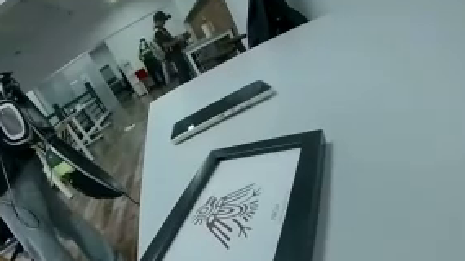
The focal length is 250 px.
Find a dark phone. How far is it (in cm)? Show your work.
Location: (224, 110)
Opposite edges: (172, 134), (270, 85)
Apparent size = sqrt((270 - 172)^2 + (134 - 85)^2) = 110 px
Real size ≈ 15.4 cm
Depth = focal length * real size / apparent size = 250 * 15.4 / 110 = 35.0 cm
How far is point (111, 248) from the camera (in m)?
1.341
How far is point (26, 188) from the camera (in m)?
0.908
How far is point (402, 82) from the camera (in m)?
0.214
